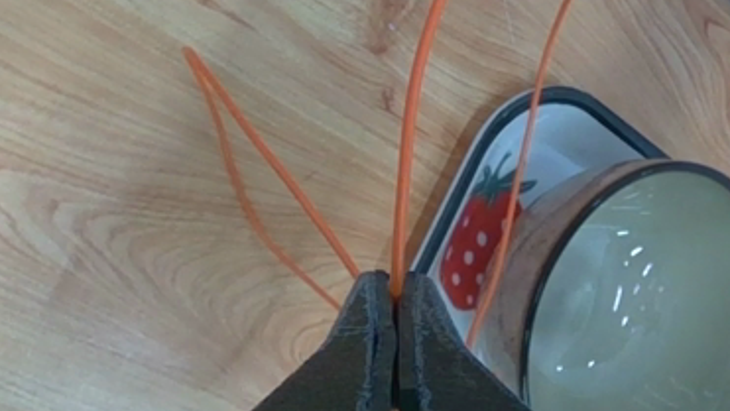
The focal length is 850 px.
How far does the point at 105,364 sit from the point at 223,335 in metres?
0.040

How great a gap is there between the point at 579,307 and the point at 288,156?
14.5 centimetres

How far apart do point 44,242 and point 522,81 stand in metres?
0.191

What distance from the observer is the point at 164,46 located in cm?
27.4

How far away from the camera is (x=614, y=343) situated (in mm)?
358

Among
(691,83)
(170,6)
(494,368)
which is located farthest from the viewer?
(691,83)

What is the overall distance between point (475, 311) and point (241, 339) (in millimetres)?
88

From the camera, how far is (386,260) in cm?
32.7

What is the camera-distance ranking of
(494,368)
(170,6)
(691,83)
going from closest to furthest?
(170,6) → (494,368) → (691,83)

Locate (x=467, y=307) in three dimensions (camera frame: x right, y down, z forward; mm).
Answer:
(41, 41, 342)

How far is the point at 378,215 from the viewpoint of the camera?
0.323 meters

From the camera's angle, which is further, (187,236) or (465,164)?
(465,164)

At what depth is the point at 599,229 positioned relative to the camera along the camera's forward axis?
0.337 m

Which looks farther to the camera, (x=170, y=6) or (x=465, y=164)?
(x=465, y=164)

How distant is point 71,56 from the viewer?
0.858 feet

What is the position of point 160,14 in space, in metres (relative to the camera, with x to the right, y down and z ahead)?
(-0.065, -0.061, 0.272)

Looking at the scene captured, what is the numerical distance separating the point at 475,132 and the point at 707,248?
0.341 feet

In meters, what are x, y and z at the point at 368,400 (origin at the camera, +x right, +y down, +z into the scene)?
(0.000, 0.020, 0.089)

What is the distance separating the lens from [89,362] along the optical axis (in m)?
0.280

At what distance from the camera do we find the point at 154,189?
0.280m

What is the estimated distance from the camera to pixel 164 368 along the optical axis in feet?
0.960

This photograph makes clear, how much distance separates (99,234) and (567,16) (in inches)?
8.08
